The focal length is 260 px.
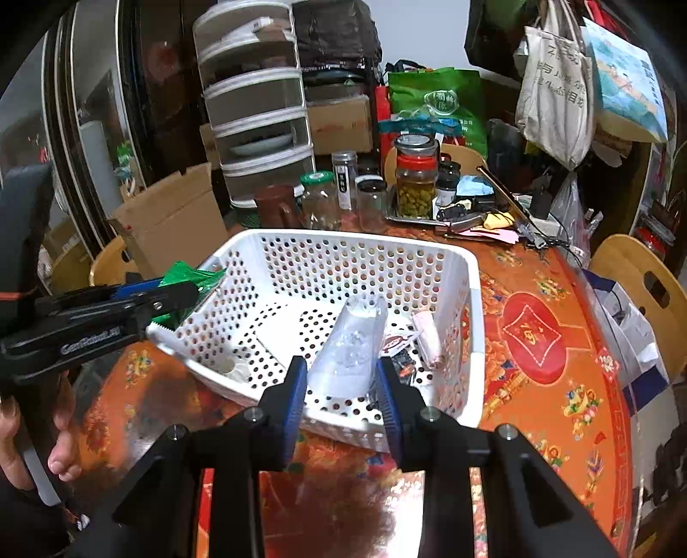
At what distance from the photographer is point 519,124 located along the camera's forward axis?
1.619 ft

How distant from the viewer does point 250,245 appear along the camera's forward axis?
1.144 feet

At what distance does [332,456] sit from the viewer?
0.766 ft

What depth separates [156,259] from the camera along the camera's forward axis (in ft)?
1.350

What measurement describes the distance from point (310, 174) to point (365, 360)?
16.33 inches

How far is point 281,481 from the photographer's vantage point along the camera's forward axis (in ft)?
0.706

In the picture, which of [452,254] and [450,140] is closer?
[452,254]

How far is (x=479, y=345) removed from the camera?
0.555 feet

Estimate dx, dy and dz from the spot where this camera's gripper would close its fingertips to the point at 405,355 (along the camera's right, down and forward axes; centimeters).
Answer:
(6.8, 2.8, 14.1)

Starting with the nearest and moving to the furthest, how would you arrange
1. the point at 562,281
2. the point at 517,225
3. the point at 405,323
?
the point at 405,323, the point at 562,281, the point at 517,225

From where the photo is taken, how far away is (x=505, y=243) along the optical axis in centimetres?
46.9

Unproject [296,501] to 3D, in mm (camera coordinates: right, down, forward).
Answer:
(-44, 203, 199)

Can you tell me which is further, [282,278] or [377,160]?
[377,160]

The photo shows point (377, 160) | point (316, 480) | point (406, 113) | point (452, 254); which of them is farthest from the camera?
point (377, 160)

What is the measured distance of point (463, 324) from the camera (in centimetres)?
22.1

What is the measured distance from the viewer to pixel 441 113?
735 millimetres

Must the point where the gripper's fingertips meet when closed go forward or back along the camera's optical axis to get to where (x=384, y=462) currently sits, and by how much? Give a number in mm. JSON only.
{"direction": "forward", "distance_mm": 94}

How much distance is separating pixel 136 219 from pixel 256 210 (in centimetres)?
29.3

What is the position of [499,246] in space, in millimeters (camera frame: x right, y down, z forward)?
(326, -100, 468)

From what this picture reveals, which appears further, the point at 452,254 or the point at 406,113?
the point at 406,113

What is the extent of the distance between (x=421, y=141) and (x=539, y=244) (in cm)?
33.9

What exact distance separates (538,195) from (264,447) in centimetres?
68.0

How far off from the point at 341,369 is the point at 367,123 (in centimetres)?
92.4

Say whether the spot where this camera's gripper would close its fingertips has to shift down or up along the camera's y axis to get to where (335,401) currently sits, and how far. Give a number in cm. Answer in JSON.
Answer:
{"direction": "down", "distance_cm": 7.8}

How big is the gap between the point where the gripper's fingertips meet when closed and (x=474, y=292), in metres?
0.145

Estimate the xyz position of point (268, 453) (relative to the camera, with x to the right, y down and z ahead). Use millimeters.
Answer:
(-20, 45, 62)

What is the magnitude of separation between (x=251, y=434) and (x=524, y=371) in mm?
334
